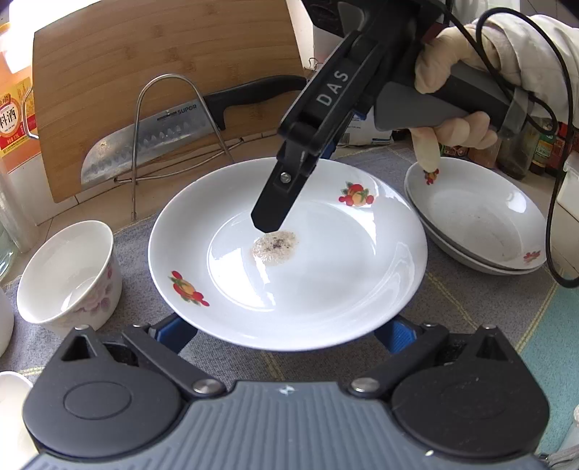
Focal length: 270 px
**Question:** Is the brown speckled stain at <274, 246> farther from the camera than the wooden cutting board at <163, 79>? (Y/N)
**Answer:** N.

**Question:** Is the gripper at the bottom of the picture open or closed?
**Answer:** Its two jaws are apart, with a white plate held between them.

**Question:** Estimate the distance between the camera and the cleaver at <152, 144>.
**Answer:** Close to 25.8 cm.

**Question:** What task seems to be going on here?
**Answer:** A dirty plate is being held up while a second gripper reaches toward its stain, perhaps to clean it.

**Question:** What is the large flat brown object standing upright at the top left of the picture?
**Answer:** A wooden cutting board

